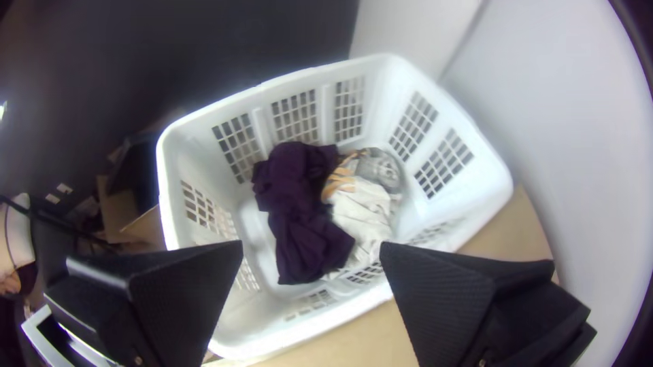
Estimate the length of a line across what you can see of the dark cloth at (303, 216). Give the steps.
Real size ≈ 29.9 cm
Edges: (290, 142), (315, 280)
Size in the image = √((315 − 290)² + (280 − 142)²) = 140 px
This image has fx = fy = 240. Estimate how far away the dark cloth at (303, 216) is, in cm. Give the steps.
Depth = focal length × real size / size in the image = 240 × 29.9 / 140 = 51.3 cm
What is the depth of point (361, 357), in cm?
24.1
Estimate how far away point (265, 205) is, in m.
0.505
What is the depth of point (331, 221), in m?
0.504
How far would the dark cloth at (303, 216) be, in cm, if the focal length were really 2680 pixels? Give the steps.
Depth = focal length × real size / size in the image = 2680 × 29.9 / 140 = 572.4 cm
